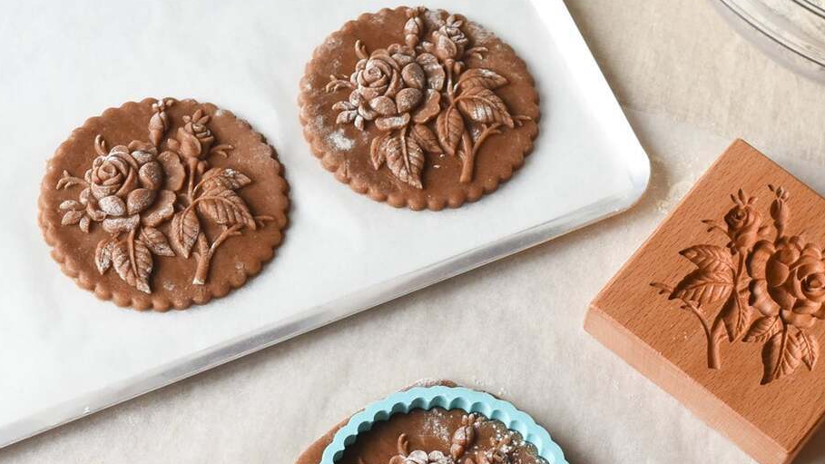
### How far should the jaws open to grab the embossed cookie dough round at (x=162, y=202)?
About 97 mm.

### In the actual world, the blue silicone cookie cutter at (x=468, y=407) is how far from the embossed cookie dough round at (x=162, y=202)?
About 144 mm.

